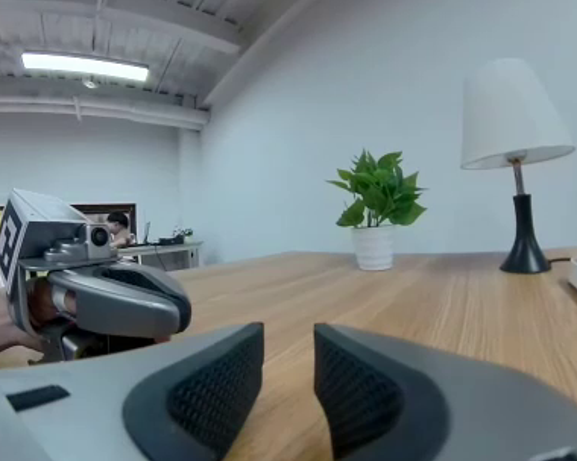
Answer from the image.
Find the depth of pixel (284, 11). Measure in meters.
Approximately 1.35 meters
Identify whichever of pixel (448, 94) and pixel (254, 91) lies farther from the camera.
Pixel (254, 91)
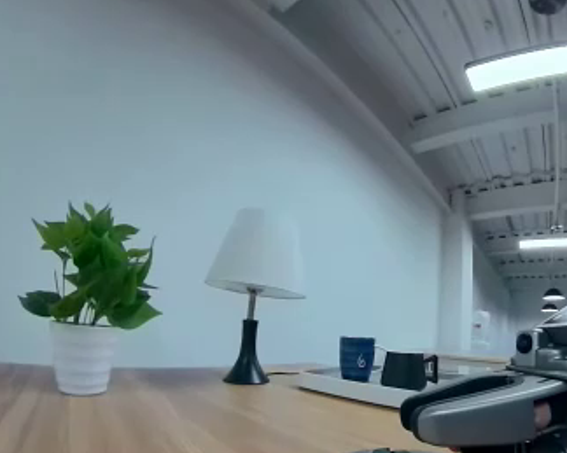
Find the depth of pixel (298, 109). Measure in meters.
Approximately 1.70 meters
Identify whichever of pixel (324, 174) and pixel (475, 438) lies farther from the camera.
Pixel (324, 174)
